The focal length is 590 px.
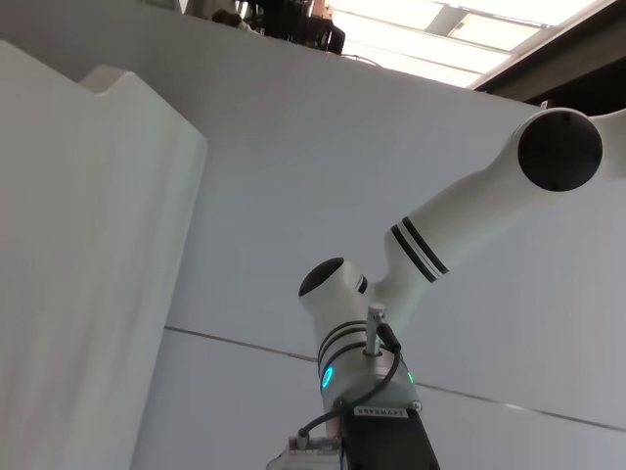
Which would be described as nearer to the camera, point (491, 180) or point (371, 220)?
point (491, 180)

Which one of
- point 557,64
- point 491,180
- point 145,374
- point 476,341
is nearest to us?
point 491,180

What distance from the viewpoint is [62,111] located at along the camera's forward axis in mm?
268

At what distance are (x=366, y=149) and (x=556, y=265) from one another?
295 millimetres

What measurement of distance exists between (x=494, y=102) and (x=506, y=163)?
1.038 feet

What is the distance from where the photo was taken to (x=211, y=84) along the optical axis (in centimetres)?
73.5

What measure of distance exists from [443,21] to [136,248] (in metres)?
4.891

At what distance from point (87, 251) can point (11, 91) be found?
156mm

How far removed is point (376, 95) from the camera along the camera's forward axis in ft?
2.455

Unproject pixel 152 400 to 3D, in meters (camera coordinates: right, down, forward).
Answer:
(-0.218, 0.214, 0.775)

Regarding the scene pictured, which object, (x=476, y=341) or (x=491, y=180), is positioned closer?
(x=491, y=180)

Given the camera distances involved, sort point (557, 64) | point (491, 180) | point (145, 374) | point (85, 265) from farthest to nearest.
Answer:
point (557, 64), point (145, 374), point (491, 180), point (85, 265)

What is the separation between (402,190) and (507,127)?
15.3cm

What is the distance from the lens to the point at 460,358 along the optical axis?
0.788 meters

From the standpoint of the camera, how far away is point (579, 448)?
2.635 ft

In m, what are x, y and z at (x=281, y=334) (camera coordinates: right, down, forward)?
(-0.050, 0.129, 0.775)

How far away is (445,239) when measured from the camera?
1.613ft

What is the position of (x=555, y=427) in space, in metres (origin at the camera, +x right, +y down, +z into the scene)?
(0.315, 0.256, 0.801)

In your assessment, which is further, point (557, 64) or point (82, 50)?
point (557, 64)

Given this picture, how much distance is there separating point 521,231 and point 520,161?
344 millimetres

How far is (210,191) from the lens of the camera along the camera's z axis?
2.455ft

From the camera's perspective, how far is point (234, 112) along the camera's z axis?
74.0 cm

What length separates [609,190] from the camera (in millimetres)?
779
